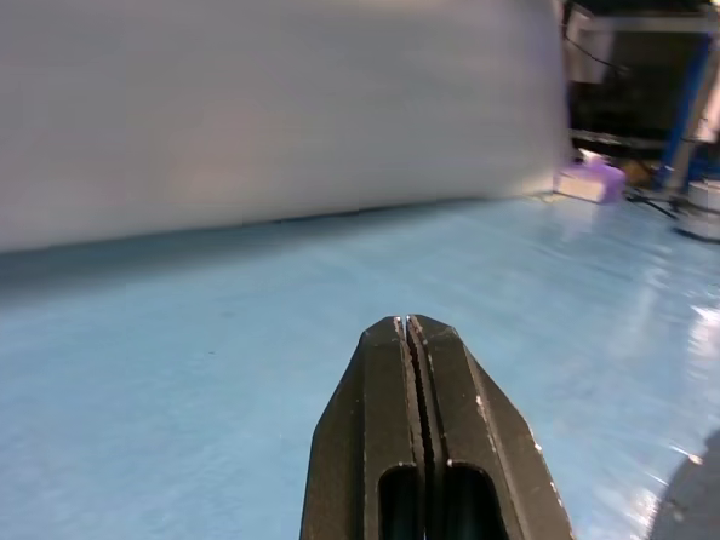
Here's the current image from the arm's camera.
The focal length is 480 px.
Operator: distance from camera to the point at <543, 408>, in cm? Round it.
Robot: The camera is 29 cm from the point at <543, 408>.
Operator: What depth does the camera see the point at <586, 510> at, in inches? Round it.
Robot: 9 in or so.
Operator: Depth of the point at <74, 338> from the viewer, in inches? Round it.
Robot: About 12 in from the camera.
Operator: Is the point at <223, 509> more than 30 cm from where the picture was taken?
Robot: No
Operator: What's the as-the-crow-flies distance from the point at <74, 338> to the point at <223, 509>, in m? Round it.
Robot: The distance is about 0.17 m.
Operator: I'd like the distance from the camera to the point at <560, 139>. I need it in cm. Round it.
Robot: Roughly 88 cm.
